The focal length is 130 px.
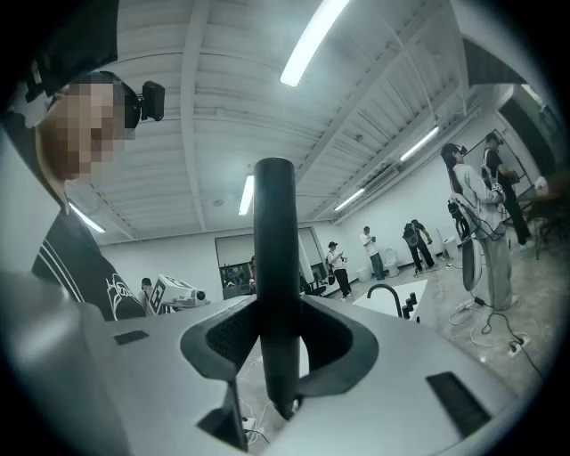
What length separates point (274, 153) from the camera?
1.801 meters

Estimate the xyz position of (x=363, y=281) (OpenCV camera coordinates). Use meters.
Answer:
(2.522, 1.671, 3.720)

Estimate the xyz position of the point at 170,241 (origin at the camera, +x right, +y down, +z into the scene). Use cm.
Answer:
(-266.5, 29.7, 259.1)

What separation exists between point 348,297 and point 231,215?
3462mm

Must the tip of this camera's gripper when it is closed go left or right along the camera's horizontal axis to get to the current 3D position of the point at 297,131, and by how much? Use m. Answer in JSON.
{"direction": "right", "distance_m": 0.180}

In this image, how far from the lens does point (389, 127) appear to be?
1.671 metres

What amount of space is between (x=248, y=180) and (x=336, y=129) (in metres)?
1.371

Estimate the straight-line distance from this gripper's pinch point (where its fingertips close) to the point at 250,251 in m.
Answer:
3.547

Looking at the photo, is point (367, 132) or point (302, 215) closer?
point (367, 132)

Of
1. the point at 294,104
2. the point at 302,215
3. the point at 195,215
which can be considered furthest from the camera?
the point at 302,215

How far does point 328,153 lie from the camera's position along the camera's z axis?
6.859 feet

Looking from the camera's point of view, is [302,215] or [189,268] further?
[302,215]

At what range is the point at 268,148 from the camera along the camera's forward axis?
168.3cm

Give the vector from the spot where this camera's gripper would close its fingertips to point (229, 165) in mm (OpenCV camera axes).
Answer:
(-774, -967, 1626)

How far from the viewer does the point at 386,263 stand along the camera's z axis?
3244 mm

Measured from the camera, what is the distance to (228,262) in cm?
312.8

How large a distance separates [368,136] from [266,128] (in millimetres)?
1784

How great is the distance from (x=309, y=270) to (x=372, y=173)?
318.4 cm

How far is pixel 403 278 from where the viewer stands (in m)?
2.464

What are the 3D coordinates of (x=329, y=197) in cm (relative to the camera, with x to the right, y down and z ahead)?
(120.8, -84.0, 337.7)

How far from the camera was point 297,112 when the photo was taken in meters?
1.306

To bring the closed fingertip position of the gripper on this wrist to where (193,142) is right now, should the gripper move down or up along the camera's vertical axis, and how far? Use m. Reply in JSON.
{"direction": "up", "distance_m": 1.022}

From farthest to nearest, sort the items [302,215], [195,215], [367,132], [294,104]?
[302,215], [195,215], [367,132], [294,104]

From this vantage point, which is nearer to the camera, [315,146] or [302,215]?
[315,146]

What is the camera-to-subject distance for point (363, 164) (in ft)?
8.416

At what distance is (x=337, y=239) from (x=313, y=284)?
2.004m

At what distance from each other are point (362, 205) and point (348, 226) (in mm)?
1030
